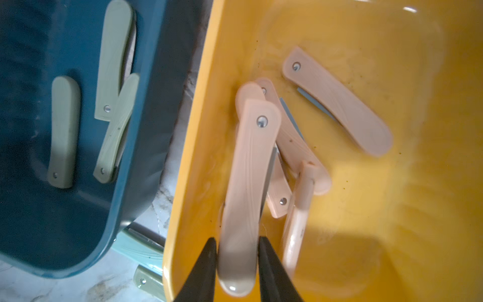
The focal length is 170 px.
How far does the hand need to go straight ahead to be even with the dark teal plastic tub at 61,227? Close to 2.9 centimeters.
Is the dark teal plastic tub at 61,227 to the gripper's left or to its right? Left, I think.
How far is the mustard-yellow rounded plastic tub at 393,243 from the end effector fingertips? approx 11.9 centimeters
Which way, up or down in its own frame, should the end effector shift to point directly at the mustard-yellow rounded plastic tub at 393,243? It's down.
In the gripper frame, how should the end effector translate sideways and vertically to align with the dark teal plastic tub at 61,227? It's 13.9 centimeters to the left and 2.1 centimeters down.
